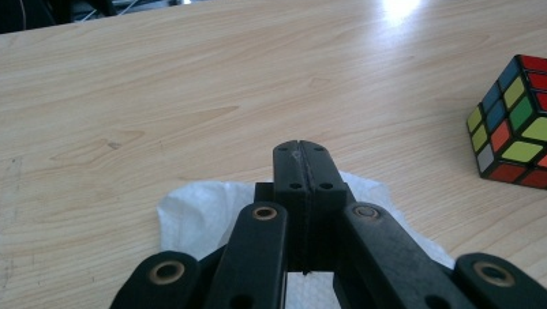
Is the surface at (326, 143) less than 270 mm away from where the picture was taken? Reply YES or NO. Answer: YES
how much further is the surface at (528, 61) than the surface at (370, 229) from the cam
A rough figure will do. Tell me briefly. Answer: Around 110 mm deeper.
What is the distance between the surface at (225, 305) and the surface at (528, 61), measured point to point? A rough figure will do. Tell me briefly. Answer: Straight line: 220 mm.
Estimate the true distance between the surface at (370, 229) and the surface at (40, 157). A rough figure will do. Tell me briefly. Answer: Around 225 mm, point to point.
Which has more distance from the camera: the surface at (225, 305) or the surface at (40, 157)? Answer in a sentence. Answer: I think the surface at (40, 157).
